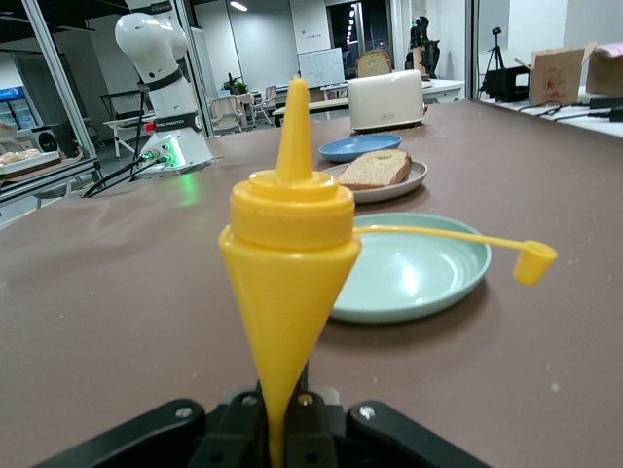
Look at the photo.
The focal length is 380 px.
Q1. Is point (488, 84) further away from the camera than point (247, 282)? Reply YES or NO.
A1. YES

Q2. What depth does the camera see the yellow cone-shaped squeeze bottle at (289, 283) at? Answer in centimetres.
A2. about 10.4 cm

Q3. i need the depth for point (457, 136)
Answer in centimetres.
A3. about 94.2 cm

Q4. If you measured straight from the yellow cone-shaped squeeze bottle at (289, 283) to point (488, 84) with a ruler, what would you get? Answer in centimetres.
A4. about 168.9 cm

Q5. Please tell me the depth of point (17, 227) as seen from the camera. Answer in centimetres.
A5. about 76.6 cm

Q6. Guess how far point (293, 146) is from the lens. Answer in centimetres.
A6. about 10.1 cm

